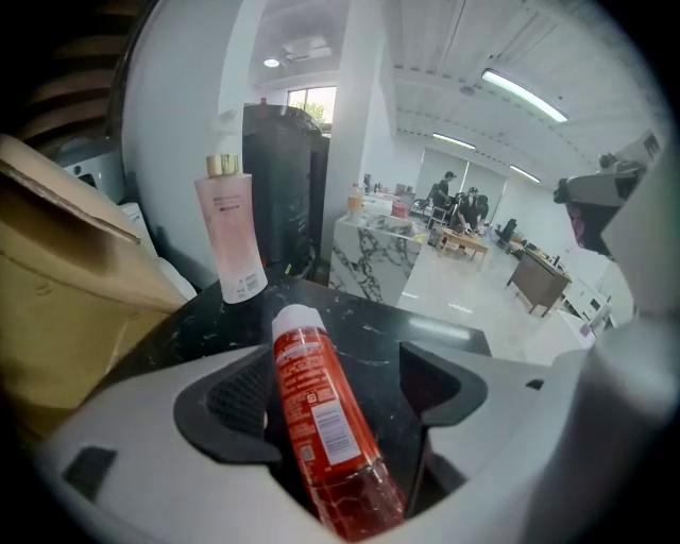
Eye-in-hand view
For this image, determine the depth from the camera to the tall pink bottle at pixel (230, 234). 182 mm.
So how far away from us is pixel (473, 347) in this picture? 195 mm.
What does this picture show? A gripper's jaws are around a red bottle with a white cap at a dark countertop, with a pink bottle nearby and a bright room behind.
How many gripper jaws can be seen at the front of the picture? There are two gripper jaws.
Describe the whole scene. In front, a gripper with black jaws is around a red bottle, and a pale pink bottle with a gold-coloured neck stands on a dark counter. A brown cardboard-like object is on the left, and a marble-patterned counter stands further back. Beyond it is a bright white room with ceiling lights, desks and a few people in dark clothes.
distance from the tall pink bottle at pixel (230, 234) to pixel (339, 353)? 207 mm.
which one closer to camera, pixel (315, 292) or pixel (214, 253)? Pixel (214, 253).
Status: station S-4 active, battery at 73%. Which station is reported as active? The active station is S-4.
